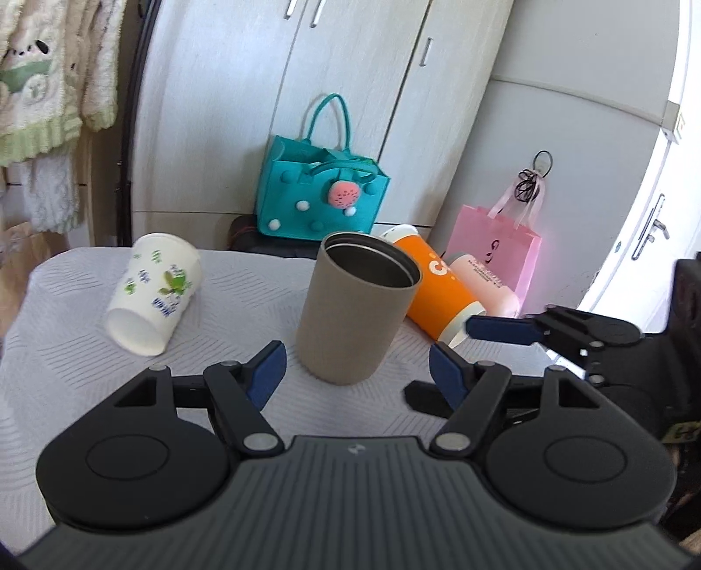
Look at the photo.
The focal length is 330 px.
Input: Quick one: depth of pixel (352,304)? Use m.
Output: 0.21
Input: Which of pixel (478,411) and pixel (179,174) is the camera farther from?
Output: pixel (179,174)
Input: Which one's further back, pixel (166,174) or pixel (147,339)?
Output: pixel (166,174)
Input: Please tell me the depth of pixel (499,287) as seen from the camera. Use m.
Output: 0.38
